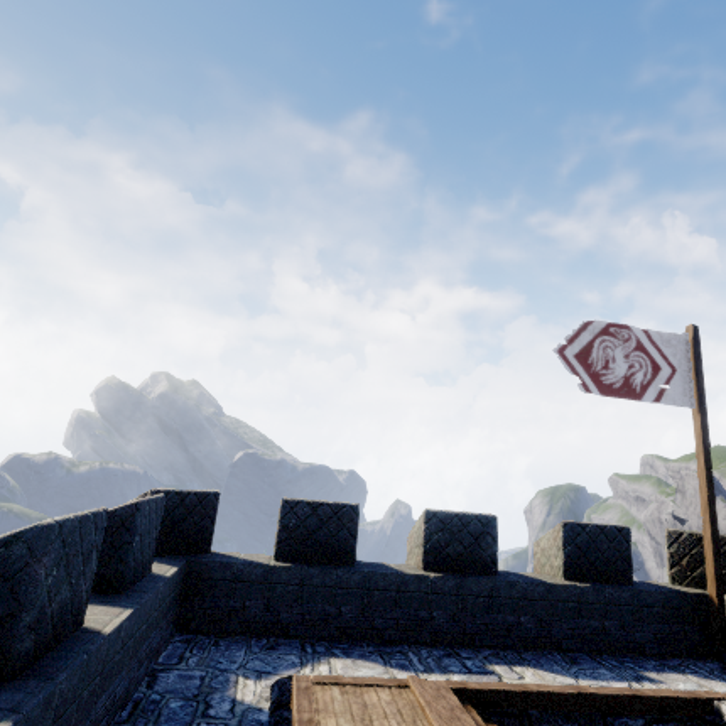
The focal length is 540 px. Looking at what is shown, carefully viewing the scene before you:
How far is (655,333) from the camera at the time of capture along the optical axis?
10210 mm

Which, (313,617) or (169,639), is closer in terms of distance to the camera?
(169,639)

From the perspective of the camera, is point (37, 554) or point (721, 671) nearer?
point (37, 554)

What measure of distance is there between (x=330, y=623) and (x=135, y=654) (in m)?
3.56

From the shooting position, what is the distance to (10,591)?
4.01m

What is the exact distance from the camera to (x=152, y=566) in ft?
26.7

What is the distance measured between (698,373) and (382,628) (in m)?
7.27

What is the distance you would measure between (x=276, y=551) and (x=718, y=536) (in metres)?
7.59

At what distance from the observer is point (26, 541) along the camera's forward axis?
407 cm

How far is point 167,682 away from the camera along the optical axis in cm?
696

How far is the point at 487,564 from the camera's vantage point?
9835 millimetres

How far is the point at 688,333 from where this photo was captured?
1034cm

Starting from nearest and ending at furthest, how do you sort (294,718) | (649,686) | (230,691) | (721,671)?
(294,718) < (230,691) < (649,686) < (721,671)

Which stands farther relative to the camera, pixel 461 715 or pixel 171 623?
pixel 171 623

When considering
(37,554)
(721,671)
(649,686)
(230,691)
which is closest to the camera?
(37,554)

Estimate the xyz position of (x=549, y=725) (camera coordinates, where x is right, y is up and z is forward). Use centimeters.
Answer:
(253, -479, 786)

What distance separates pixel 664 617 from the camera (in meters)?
9.80

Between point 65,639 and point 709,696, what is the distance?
814 cm

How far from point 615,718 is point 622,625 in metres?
1.99

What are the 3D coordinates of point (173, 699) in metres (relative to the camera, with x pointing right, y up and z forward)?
(-2.05, -3.62, 6.51)

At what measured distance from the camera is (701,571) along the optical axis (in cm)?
1033

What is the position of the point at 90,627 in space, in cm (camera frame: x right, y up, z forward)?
(-240, -229, 521)

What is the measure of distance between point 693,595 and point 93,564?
976 centimetres
